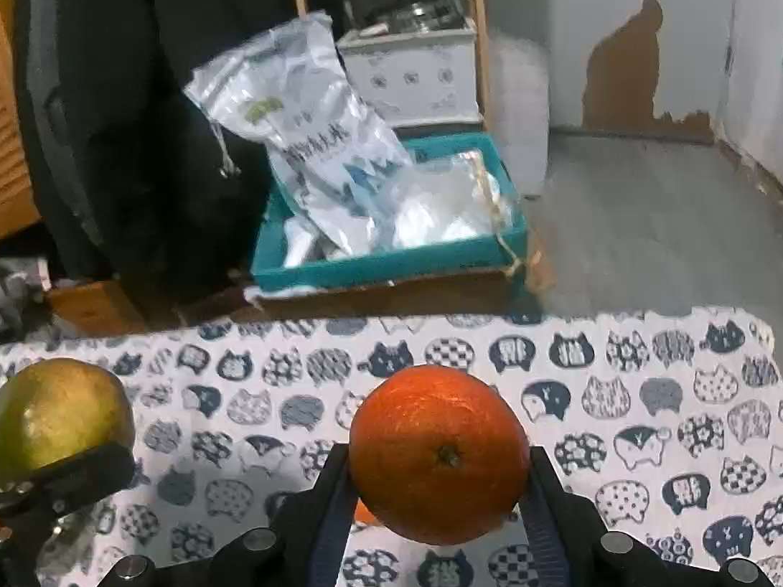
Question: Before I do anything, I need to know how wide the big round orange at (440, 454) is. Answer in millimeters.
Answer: 43 millimeters.

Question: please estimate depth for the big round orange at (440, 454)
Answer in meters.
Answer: 0.093 meters.

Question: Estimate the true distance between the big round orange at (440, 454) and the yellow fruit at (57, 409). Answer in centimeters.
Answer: 13.6 centimeters.

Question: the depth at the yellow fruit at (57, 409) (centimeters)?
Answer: 11.4 centimeters.

